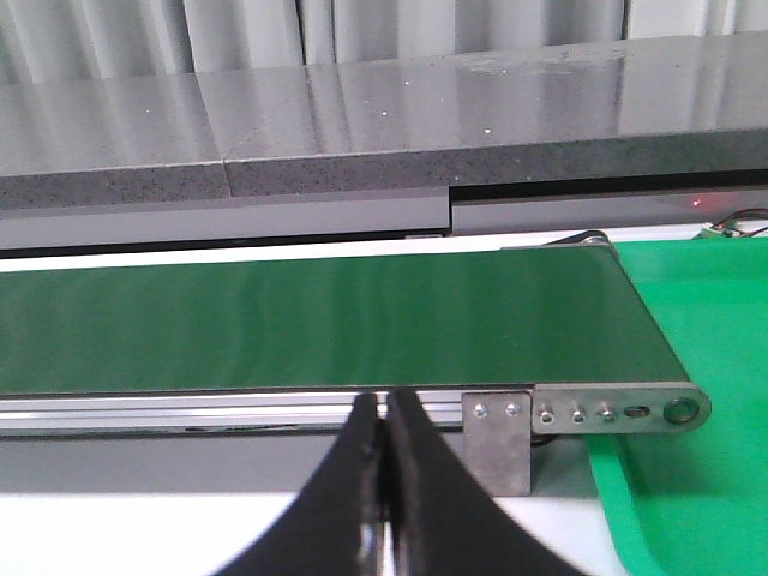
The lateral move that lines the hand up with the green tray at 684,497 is 6.0 in to the right.
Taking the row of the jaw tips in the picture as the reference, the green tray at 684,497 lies below it.
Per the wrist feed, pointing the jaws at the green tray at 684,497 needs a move down.
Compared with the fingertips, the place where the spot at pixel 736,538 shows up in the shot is lower.
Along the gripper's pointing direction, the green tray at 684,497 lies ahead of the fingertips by 5.6 in.
